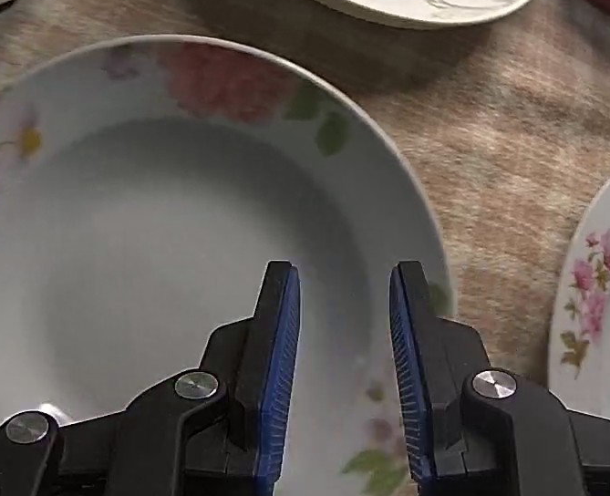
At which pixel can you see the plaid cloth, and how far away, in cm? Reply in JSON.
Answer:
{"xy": [538, 128], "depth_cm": 24.3}

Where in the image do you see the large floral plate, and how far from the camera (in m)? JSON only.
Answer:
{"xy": [138, 219], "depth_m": 0.193}

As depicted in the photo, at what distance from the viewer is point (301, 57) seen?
222 millimetres

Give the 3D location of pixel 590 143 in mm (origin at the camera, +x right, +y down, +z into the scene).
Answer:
(142, -47, 250)

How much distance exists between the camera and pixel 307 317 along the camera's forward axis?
0.197 m

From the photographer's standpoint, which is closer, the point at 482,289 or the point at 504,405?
the point at 504,405

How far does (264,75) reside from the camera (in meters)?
0.181

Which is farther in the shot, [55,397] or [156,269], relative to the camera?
[156,269]

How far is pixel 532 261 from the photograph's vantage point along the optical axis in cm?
22.6

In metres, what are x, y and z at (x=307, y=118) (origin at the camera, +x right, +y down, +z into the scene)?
(0.001, -0.043, 0.186)

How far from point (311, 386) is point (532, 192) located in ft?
0.425

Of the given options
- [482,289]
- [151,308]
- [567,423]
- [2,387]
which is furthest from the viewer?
[482,289]

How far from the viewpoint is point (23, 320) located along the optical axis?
173 millimetres

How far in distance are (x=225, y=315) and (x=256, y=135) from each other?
6.4 cm

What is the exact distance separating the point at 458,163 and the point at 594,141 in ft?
0.276

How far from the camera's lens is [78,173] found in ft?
0.587

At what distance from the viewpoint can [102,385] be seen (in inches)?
7.20

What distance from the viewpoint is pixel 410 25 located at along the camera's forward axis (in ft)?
0.686
